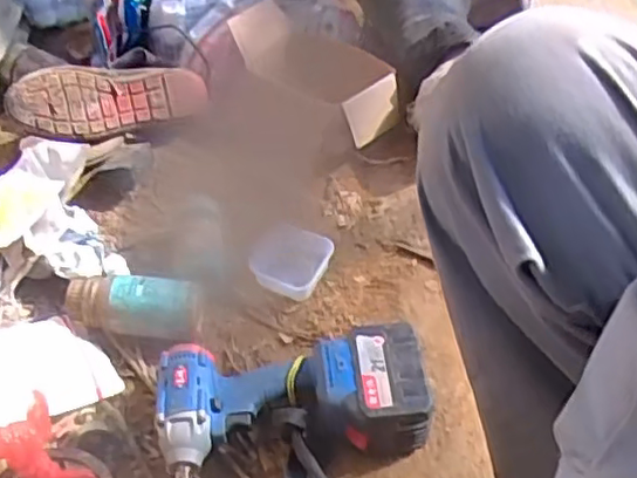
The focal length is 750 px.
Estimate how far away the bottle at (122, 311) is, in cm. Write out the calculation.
Edges: (65, 297), (196, 312)
Actual size ≈ 15.0 cm
Size in the image = sqrt((196 - 65)^2 + (312 - 297)^2) = 132 px
Distance = focal length * actual size / size in the image = 750 * 15.0 / 132 = 85.2 cm
